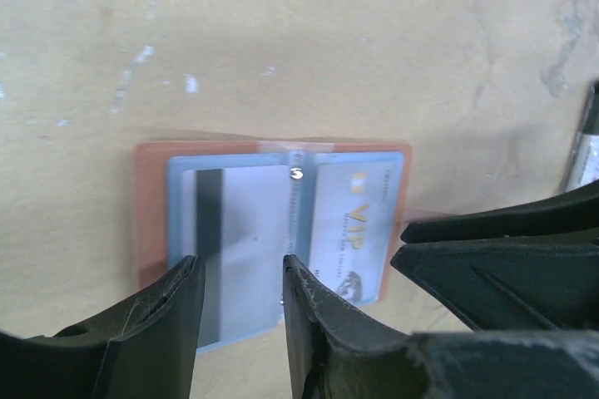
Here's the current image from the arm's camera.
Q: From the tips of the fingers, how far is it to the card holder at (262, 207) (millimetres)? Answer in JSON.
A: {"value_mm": 31}
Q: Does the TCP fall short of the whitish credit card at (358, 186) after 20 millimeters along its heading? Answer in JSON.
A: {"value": true}
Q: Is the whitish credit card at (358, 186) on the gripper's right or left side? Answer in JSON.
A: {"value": "right"}
